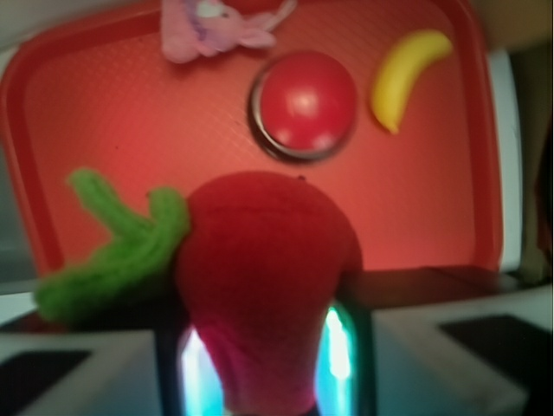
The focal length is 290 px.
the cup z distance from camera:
no cup visible
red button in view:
yes
